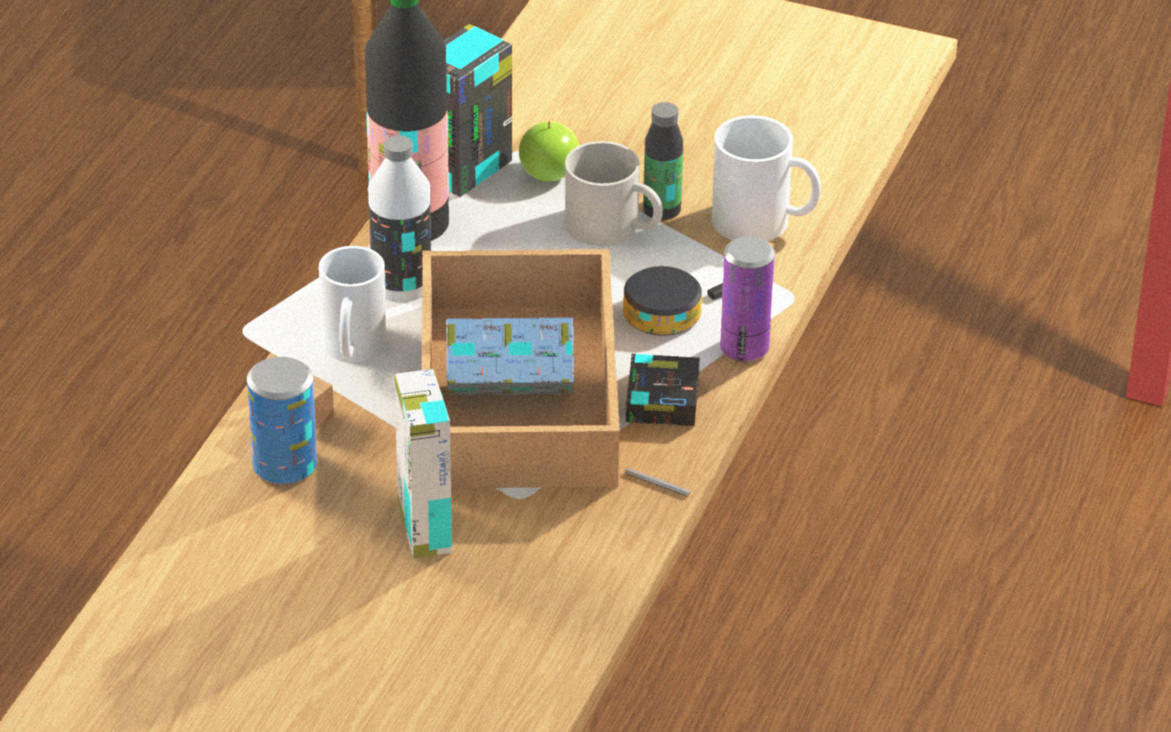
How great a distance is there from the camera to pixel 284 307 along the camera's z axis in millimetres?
3870

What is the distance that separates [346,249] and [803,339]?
1609 mm

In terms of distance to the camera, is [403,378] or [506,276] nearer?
[403,378]

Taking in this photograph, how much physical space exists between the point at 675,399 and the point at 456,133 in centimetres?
45.6

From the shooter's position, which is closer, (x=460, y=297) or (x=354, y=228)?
(x=460, y=297)

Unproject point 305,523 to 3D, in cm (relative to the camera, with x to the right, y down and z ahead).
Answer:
(-28.3, 15.9, 360.3)

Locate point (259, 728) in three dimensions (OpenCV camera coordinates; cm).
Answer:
(-30.8, 34.3, 337.9)

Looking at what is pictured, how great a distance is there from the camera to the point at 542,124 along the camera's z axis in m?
4.03

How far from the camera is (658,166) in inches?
155.66

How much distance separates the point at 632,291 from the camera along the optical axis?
384.3cm

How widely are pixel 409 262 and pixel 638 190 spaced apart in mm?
272

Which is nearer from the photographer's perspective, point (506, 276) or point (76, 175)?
point (506, 276)

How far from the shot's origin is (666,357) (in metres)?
3.77

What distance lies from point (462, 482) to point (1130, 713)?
1386 millimetres

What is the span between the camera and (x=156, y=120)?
5.70m

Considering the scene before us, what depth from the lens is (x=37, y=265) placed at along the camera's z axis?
540.1 centimetres

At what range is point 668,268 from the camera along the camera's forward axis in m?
3.88
